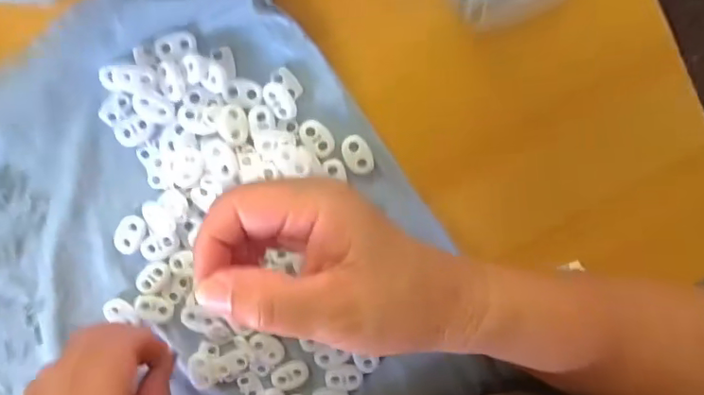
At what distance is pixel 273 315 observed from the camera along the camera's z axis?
196mm

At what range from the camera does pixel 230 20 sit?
0.280 metres

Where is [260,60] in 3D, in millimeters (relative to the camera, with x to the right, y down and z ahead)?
(-50, -75, 291)

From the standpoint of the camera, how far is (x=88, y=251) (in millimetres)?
299

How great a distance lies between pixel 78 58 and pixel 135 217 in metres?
0.092

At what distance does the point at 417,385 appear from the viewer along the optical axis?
0.335 meters

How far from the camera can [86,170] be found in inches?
11.47

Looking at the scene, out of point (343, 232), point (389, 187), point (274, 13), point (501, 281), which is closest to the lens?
point (343, 232)

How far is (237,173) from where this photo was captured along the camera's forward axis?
0.288m

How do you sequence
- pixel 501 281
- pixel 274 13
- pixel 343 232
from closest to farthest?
pixel 343 232
pixel 501 281
pixel 274 13

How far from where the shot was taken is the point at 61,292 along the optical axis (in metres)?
0.302

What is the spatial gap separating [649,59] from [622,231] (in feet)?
0.321

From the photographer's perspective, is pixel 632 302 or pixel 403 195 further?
pixel 403 195

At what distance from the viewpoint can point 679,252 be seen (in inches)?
13.09

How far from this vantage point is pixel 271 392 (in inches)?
12.67

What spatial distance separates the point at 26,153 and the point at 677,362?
35.4 cm

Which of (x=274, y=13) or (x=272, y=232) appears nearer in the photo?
(x=272, y=232)

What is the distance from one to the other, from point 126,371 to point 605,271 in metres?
0.268

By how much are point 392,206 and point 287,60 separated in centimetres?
9.9

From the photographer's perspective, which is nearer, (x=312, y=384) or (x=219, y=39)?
(x=219, y=39)

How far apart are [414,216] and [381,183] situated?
0.028m

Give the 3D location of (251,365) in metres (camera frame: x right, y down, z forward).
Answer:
(-0.061, 0.100, 0.321)

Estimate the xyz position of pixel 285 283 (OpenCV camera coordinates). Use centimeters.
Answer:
(-2.5, 3.2, 20.0)
